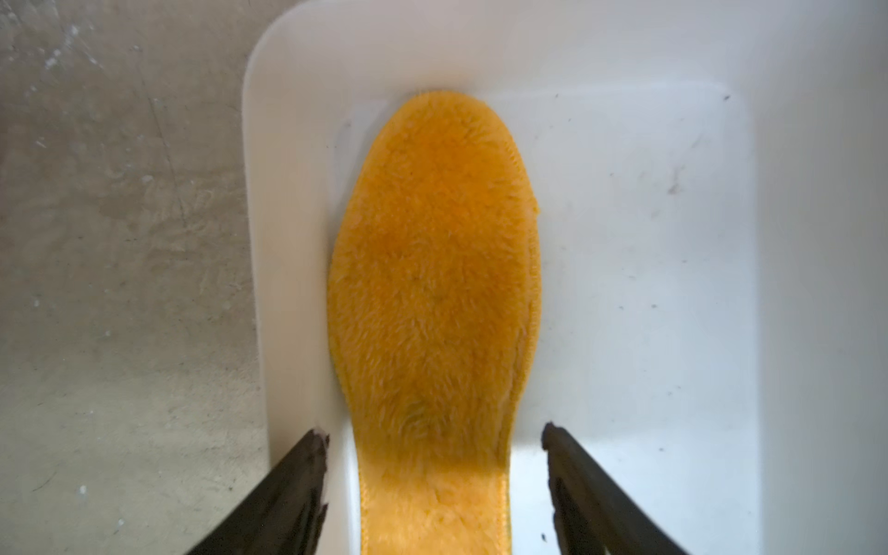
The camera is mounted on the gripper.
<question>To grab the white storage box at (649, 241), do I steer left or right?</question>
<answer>Right.</answer>
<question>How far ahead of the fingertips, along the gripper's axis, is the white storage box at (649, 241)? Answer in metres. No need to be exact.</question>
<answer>About 0.05 metres along the axis.</answer>
